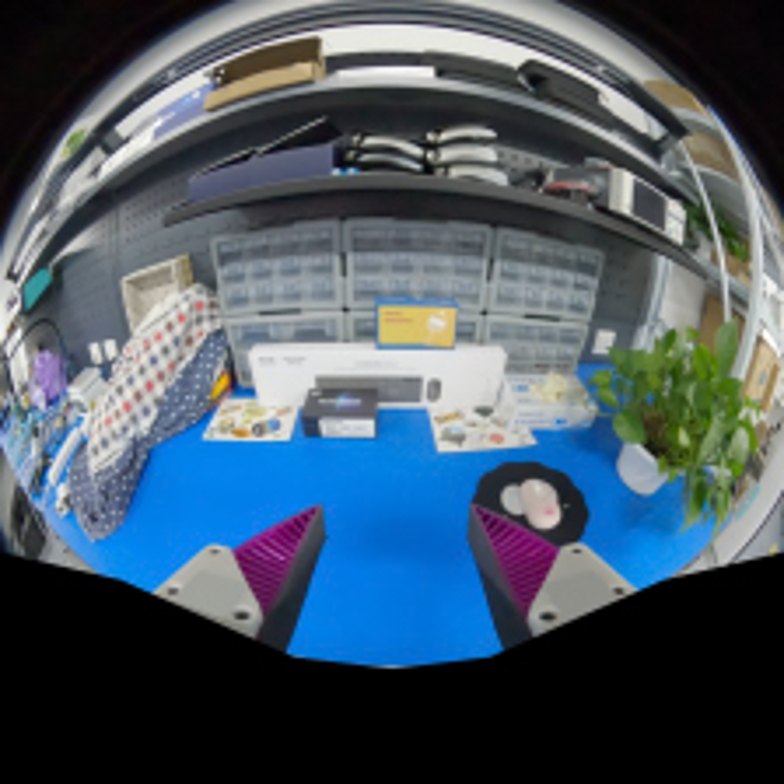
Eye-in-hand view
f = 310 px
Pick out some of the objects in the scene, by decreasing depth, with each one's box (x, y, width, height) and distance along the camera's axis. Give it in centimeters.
clear plastic drawer cabinet: [483, 315, 105, 59], 66.2 cm
clear plastic drawer cabinet: [224, 312, 119, 76], 63.1 cm
sticker sheet: [203, 399, 95, 42], 62.7 cm
sticker sheet: [430, 406, 106, 46], 61.6 cm
small black box: [301, 388, 77, 50], 57.8 cm
clear plastic drawer cabinet: [486, 231, 120, 91], 56.4 cm
yellow box: [378, 298, 80, 52], 56.0 cm
clear plastic drawer cabinet: [210, 220, 133, 98], 55.9 cm
clear plastic drawer cabinet: [343, 217, 151, 95], 55.1 cm
polka dot cloth: [88, 284, 132, 188], 51.7 cm
black mouse pad: [472, 462, 116, 84], 47.7 cm
white computer mouse: [500, 480, 64, 48], 43.5 cm

